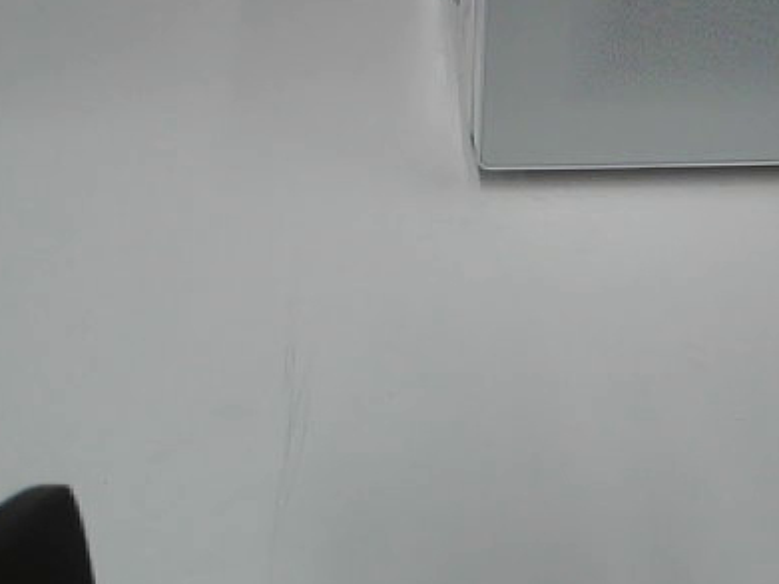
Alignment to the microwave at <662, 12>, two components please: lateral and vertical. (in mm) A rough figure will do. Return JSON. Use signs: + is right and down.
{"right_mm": 88, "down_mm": -32}
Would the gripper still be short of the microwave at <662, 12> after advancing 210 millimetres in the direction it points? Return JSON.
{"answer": true}
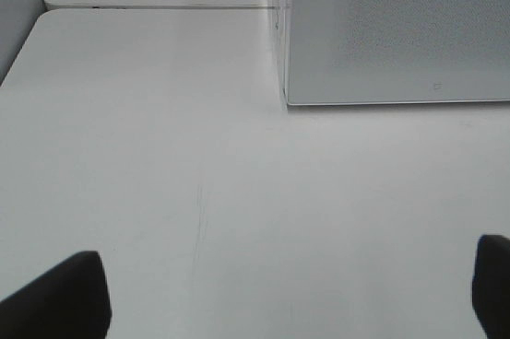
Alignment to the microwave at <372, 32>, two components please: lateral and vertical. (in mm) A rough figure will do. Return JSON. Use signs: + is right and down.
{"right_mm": 88, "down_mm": -32}
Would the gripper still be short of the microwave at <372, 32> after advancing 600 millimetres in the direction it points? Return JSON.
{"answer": false}
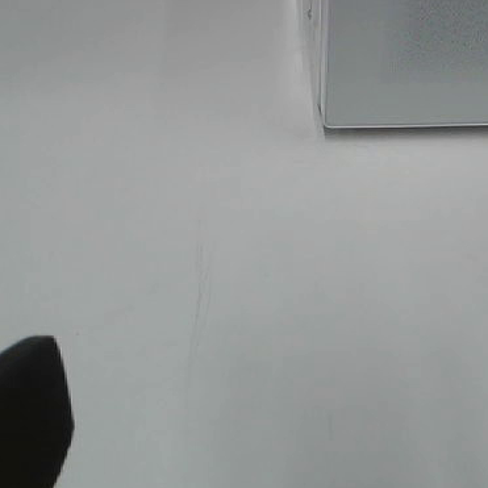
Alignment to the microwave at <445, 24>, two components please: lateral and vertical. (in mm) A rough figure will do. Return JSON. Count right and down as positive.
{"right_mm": 88, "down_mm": -32}
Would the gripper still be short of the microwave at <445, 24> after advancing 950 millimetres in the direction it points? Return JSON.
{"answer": false}
